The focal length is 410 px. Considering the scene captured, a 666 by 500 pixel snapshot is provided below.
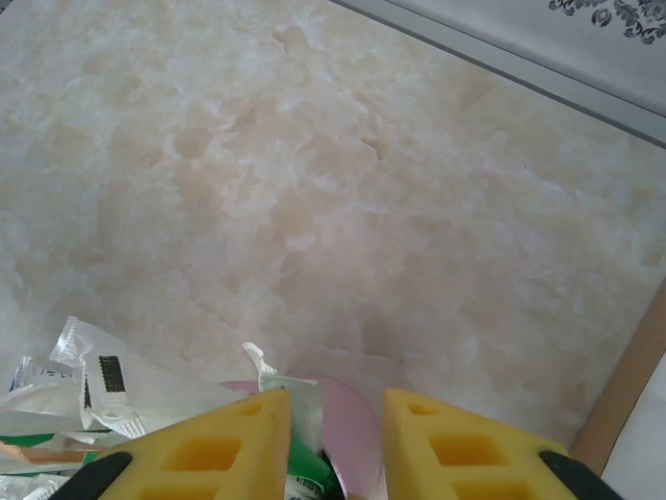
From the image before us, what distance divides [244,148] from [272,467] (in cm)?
34.7

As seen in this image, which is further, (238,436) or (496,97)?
(496,97)

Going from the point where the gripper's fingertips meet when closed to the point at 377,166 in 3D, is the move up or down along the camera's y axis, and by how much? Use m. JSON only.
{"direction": "up", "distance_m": 0.111}

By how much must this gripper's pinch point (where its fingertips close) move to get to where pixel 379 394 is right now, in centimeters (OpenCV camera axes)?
(3.4, 6.8, 21.0)

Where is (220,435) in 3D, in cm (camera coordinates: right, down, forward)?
(-2.0, 3.1, 7.0)

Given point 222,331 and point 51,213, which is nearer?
point 222,331

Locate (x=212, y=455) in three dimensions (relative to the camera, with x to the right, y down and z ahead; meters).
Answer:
(-0.021, 0.035, 0.072)

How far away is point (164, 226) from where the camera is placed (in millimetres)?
376

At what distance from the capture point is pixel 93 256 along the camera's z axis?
0.382 metres

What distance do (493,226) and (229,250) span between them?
8.67 inches

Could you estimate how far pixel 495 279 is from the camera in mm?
309

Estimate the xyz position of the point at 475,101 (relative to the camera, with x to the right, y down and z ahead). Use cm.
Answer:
(12.2, -13.2, 35.1)

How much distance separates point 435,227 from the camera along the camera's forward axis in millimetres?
329

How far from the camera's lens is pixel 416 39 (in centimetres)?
38.1

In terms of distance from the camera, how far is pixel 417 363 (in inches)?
11.97

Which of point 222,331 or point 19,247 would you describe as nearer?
point 222,331

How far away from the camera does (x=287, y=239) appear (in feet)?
1.147

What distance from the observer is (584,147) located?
323mm

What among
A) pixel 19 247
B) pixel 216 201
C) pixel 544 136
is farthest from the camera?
pixel 19 247

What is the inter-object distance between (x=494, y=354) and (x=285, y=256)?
180 mm

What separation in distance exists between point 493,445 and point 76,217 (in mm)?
437

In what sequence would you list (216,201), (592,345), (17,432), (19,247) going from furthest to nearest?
(19,247) → (216,201) → (592,345) → (17,432)

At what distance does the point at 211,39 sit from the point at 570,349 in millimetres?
439

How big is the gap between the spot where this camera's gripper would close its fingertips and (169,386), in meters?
0.045

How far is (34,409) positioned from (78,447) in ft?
0.046

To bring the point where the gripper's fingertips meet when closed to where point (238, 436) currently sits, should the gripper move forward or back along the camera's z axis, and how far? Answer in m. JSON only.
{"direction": "back", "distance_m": 0.024}

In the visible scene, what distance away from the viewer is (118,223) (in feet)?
1.268
